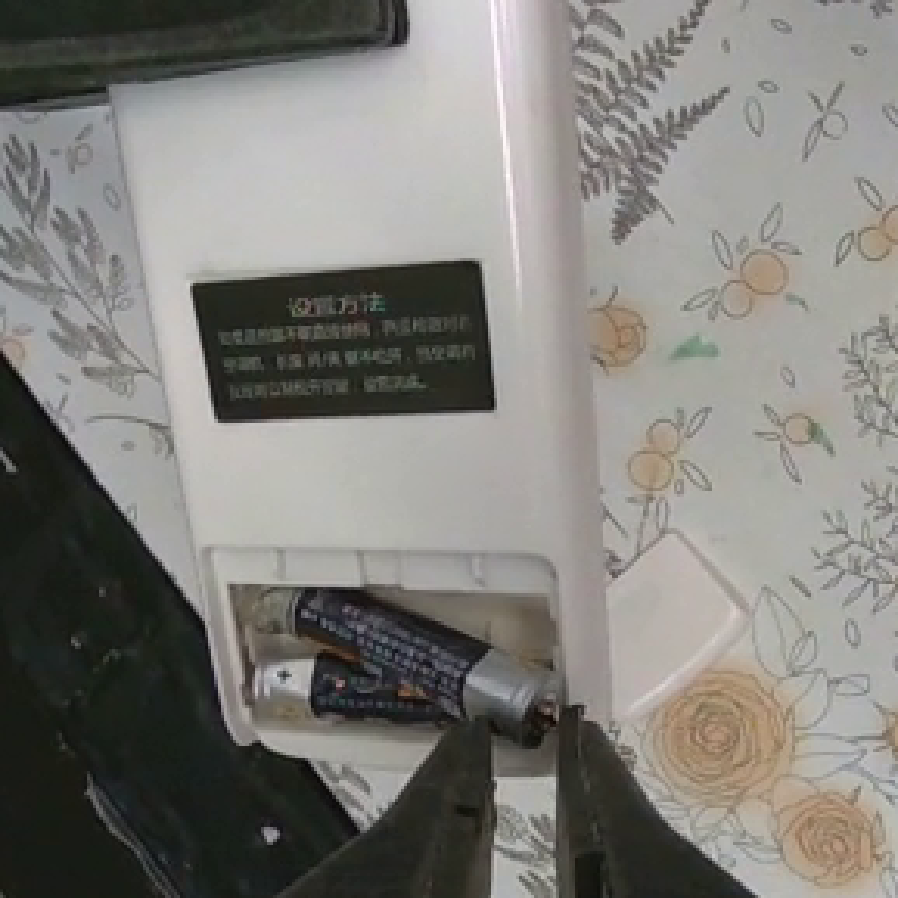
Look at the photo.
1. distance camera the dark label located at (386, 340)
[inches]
I'd estimate 5.5in.
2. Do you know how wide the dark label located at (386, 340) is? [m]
I'd estimate 0.016m.
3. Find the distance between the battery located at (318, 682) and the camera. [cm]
That's 16.4cm.
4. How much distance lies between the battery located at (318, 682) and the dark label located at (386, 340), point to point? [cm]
~4.9cm
